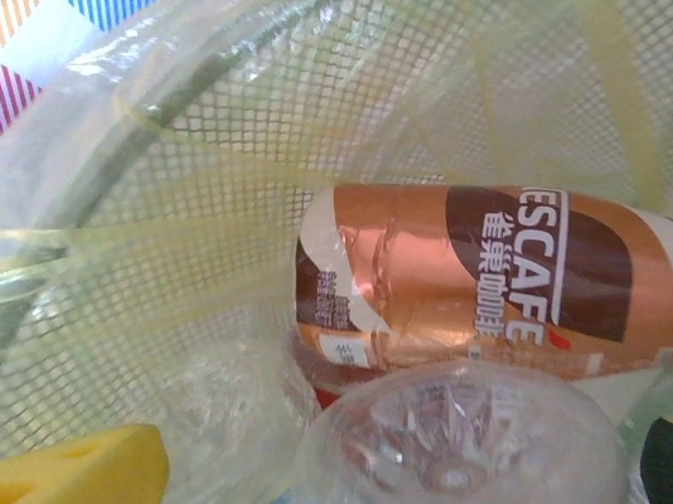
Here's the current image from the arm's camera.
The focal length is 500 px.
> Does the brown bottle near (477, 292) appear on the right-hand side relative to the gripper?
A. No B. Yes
B. Yes
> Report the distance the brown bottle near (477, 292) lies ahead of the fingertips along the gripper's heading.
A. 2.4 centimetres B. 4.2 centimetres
B. 4.2 centimetres
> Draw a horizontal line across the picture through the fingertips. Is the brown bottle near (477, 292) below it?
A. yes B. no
B. no
